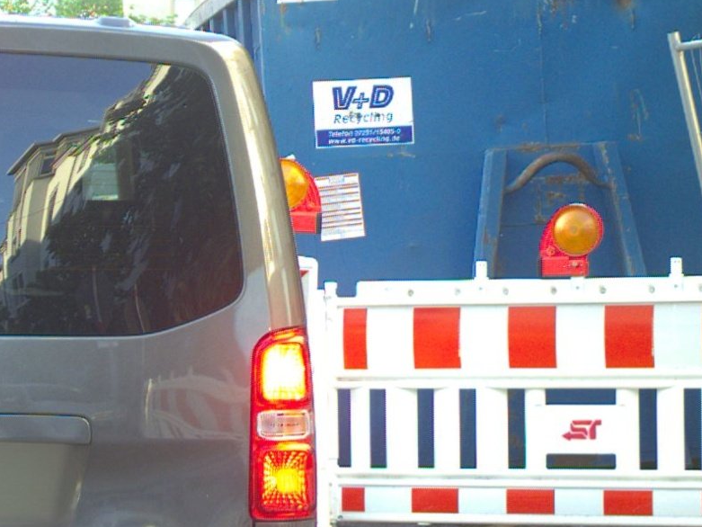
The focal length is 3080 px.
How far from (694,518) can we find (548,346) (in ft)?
2.93

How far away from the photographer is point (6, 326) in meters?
6.24

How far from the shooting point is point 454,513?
12.5m

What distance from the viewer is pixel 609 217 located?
14.0 meters

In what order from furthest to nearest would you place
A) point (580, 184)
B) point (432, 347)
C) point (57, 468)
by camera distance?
1. point (580, 184)
2. point (432, 347)
3. point (57, 468)

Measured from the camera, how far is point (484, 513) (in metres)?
12.5

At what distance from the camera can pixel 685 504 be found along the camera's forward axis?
40.0ft

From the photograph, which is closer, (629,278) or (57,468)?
(57,468)

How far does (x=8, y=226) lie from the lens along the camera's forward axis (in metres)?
6.30

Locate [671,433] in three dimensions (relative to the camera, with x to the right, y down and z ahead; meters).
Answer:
(1.46, 0.77, 14.10)

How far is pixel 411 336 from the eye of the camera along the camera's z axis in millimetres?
12551

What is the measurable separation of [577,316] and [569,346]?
126 mm

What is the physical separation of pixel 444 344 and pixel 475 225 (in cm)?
142

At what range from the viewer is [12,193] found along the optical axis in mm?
6367

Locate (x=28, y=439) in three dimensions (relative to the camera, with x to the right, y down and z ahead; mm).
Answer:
(-665, 359, 6327)

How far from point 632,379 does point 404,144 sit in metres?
1.94

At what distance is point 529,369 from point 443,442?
1530 mm

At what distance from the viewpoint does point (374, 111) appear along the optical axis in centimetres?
1382

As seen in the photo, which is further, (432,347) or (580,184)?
(580,184)

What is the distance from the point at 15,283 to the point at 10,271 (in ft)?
0.32

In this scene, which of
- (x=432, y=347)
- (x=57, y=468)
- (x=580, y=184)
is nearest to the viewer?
(x=57, y=468)

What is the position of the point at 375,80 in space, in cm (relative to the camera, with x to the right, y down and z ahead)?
(11, -81, 1380)

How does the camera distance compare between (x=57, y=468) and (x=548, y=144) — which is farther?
(x=548, y=144)
